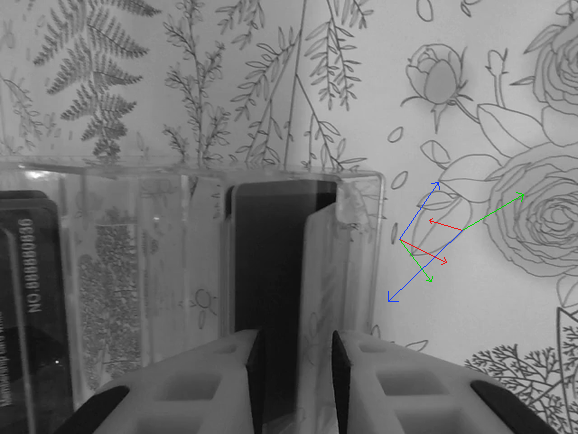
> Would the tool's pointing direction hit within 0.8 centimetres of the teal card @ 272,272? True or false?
False.
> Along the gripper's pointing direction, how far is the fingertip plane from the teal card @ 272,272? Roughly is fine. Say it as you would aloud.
One centimetre.
